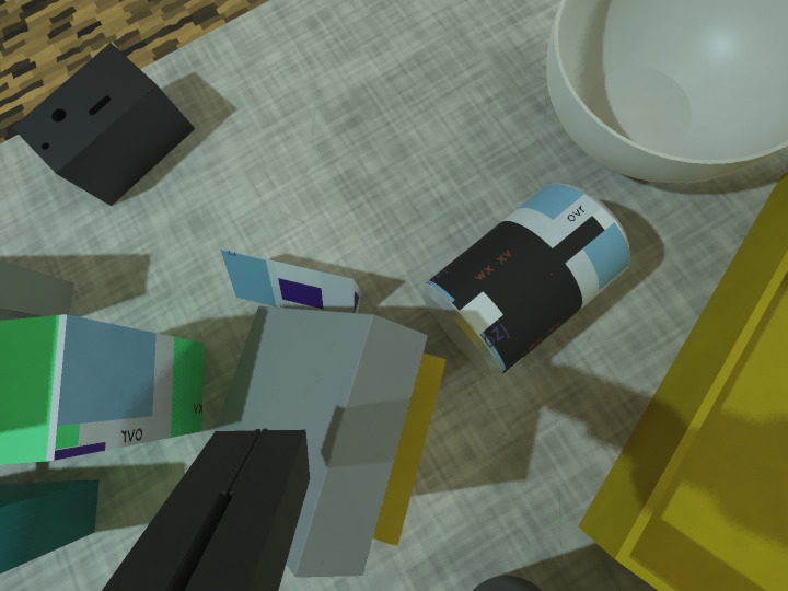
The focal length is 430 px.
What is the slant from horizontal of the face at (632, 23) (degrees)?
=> Approximately 41 deg.
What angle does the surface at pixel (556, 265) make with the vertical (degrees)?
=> Approximately 78 deg.
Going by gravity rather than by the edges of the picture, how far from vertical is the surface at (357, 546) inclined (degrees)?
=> Approximately 50 deg.
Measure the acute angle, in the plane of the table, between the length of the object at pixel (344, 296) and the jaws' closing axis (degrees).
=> Approximately 15 deg.
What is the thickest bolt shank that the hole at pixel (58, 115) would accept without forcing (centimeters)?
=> Approximately 1.1 centimetres.
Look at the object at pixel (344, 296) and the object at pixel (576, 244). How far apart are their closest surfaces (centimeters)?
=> Approximately 4.4 centimetres.
